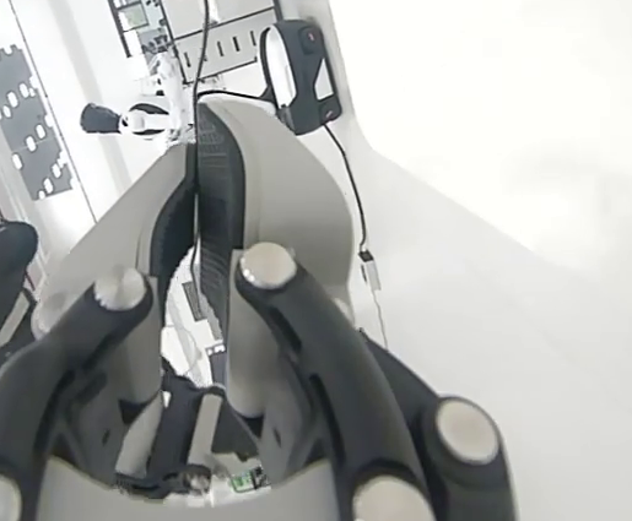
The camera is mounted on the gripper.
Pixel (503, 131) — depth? 43.2 centimeters
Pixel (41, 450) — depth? 6.7 centimeters
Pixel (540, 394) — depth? 223.3 centimeters
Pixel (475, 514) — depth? 7.6 centimeters
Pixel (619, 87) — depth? 31.1 centimeters
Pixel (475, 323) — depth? 253.9 centimeters
